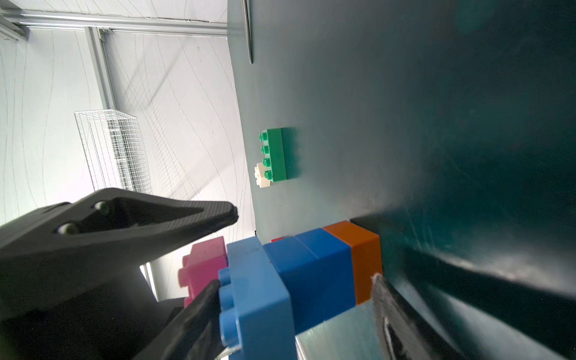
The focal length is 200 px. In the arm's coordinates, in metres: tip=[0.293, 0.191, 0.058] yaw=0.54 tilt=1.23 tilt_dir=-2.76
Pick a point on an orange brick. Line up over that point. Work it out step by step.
Orange brick: at (363, 240)
Going straight down, the gripper lands at: (314, 285)
Error right in the image: about -0.003 m
Error up in the image: about 0.016 m
Image right, in the arm's axes = (cos(yaw), sin(yaw)) = (cos(0.54), sin(0.54)) = (0.858, 0.514)
Image up, in the arm's axes = (-sin(yaw), cos(yaw)) = (-0.514, 0.858)
Move = error right * image right + error up * image up = -0.003 * (0.858, 0.514) + 0.016 * (-0.514, 0.858) = (-0.011, 0.012) m
New position = tip + move = (0.293, 0.191) + (-0.011, 0.012) = (0.282, 0.203) m
Length of the move = sqrt((-0.011)^2 + 0.012^2) = 0.016 m
Lined up already (within 0.02 m)? 0.016 < 0.02, so yes
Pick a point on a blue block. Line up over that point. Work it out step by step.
Blue block: at (297, 265)
Going straight down, the gripper lands at: (314, 285)
Error right in the image: about 0.000 m
Error up in the image: about 0.013 m
Image right, in the arm's axes = (cos(yaw), sin(yaw)) = (cos(0.54), sin(0.54)) = (0.858, 0.514)
Image up, in the arm's axes = (-sin(yaw), cos(yaw)) = (-0.514, 0.858)
Move = error right * image right + error up * image up = 0.000 * (0.858, 0.514) + 0.013 * (-0.514, 0.858) = (-0.007, 0.011) m
New position = tip + move = (0.293, 0.191) + (-0.007, 0.011) = (0.286, 0.202) m
Length of the move = sqrt((-0.007)^2 + 0.011^2) = 0.013 m
Lined up already (within 0.02 m)? 0.013 < 0.02, so yes
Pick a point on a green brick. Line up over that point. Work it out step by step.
Green brick: at (271, 136)
Going straight down, the gripper lands at: (314, 285)
Error right in the image: about -0.179 m
Error up in the image: about 0.044 m
Image right, in the arm's axes = (cos(yaw), sin(yaw)) = (cos(0.54), sin(0.54)) = (0.858, 0.514)
Image up, in the arm's axes = (-sin(yaw), cos(yaw)) = (-0.514, 0.858)
Move = error right * image right + error up * image up = -0.179 * (0.858, 0.514) + 0.044 * (-0.514, 0.858) = (-0.176, -0.054) m
New position = tip + move = (0.293, 0.191) + (-0.176, -0.054) = (0.117, 0.137) m
Length of the move = sqrt((-0.176)^2 + (-0.054)^2) = 0.184 m
Lined up already (within 0.02 m)? 0.184 >= 0.02, so no
